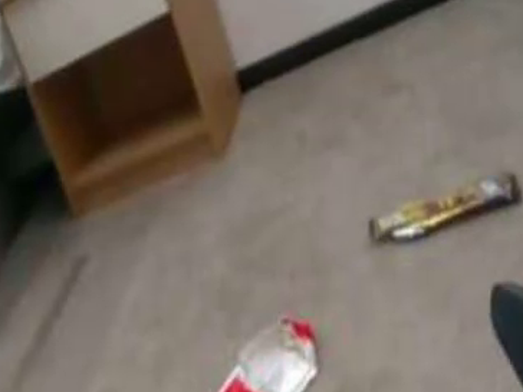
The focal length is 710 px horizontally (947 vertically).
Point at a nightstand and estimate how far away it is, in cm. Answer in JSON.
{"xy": [130, 134], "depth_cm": 177.1}
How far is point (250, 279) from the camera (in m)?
1.129
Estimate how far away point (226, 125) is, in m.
1.633
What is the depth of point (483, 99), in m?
1.202
